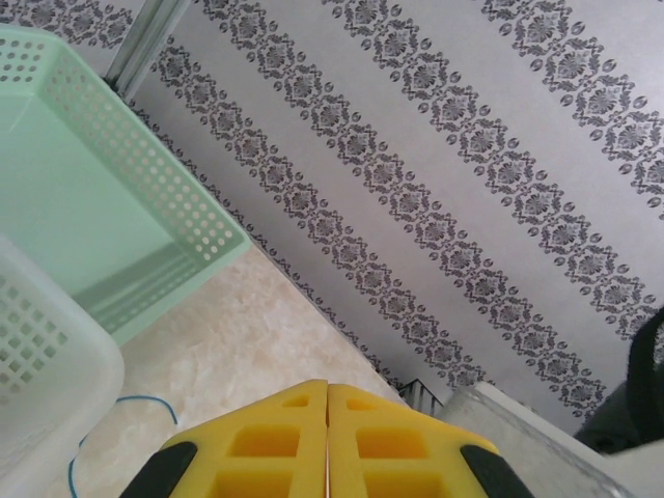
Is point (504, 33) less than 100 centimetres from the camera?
Yes.
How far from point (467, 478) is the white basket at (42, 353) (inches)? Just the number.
12
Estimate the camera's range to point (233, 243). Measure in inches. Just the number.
19
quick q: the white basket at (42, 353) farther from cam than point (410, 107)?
No.
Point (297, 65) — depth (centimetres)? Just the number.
60
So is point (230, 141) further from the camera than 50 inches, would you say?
No.
